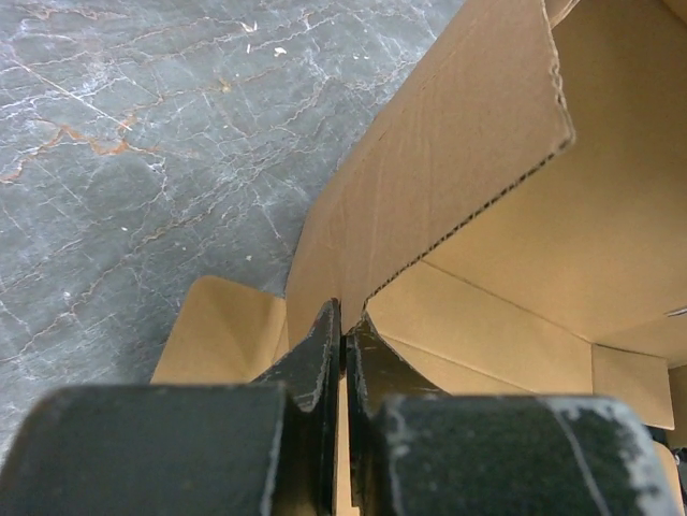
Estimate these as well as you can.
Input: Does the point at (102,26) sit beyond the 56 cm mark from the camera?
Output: no
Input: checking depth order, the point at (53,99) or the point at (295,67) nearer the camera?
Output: The point at (53,99) is closest.
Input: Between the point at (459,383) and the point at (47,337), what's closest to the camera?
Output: Closer: the point at (47,337)
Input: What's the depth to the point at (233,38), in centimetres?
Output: The camera is 27.5 cm from the point at (233,38).
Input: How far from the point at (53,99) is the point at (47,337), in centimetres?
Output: My estimate is 11.9 cm.
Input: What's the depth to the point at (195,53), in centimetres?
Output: That's 25.7 cm.
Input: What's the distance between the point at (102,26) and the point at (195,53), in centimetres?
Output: Best guess: 5.0 cm.
